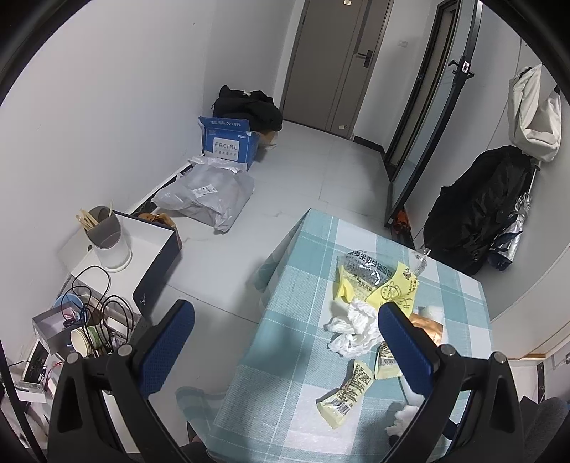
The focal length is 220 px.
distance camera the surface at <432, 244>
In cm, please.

57.2

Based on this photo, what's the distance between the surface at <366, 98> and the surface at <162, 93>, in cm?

192.5

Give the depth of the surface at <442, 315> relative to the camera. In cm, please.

24.6

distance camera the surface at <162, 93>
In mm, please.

606

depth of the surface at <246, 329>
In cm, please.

61.1

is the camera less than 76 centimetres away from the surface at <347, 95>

No

